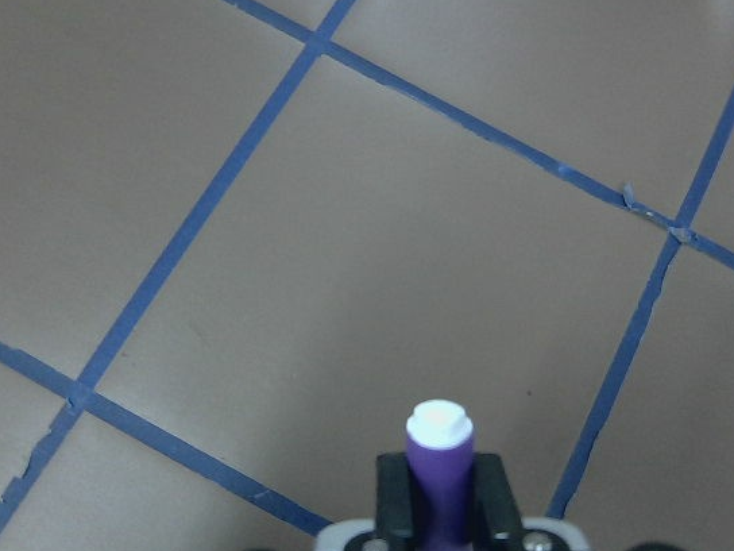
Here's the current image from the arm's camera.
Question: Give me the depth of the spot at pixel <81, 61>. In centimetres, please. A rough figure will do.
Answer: about 37 cm

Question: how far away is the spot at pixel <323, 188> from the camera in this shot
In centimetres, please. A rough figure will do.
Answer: about 36 cm

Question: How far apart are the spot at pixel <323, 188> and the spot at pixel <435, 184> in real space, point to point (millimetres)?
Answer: about 65 mm

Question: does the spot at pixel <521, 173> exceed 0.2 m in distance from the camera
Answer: yes

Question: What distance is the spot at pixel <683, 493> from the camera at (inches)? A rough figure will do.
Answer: about 13 in

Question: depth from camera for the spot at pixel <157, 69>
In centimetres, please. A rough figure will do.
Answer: about 37 cm

